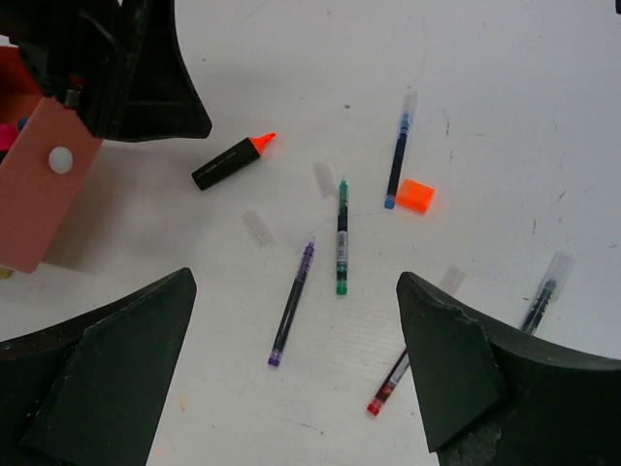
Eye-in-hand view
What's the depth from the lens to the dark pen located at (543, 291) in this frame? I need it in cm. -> 31.4 cm
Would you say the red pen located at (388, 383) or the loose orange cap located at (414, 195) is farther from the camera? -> the loose orange cap
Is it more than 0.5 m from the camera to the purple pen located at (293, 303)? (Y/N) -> N
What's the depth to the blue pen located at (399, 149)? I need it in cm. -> 38.8 cm
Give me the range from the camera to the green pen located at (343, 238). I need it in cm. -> 35.4 cm
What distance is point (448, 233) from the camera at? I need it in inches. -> 13.8 in
